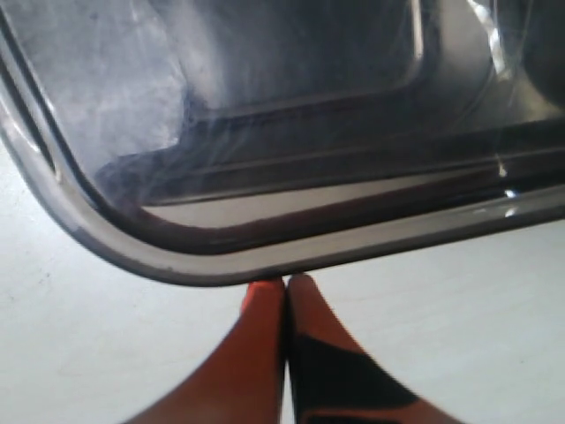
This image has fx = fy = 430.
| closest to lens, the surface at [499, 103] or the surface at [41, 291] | The surface at [499, 103] |
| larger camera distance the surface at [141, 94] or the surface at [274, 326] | The surface at [141, 94] |
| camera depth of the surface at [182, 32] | 16.7 cm |
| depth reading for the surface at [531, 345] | 19.2 cm |
